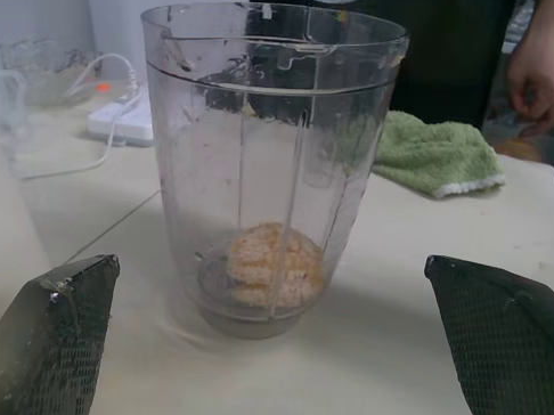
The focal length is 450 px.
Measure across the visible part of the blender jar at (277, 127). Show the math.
Actual size ≈ 20.0 cm
Edge pixels: (274, 5), (283, 331)
Size in pixels = √((283 - 274)² + (331 - 5)²) = 326 px
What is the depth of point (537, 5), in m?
0.562
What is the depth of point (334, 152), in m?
0.210
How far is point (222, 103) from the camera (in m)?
0.188
